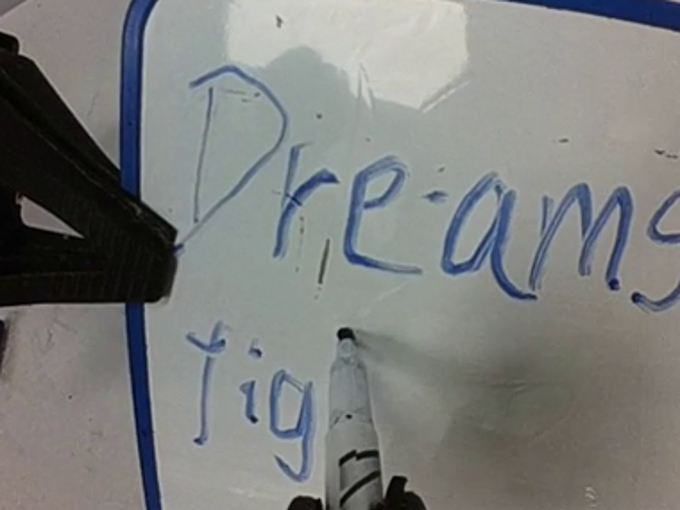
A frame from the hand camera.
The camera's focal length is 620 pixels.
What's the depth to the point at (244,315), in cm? approx. 15.1 cm
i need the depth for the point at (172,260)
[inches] approx. 5.9 in
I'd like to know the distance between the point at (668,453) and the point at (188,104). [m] approx. 0.143 m
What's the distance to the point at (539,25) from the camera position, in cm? approx. 11.1 cm
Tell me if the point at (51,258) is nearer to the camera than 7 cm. no
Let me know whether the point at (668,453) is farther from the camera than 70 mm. yes
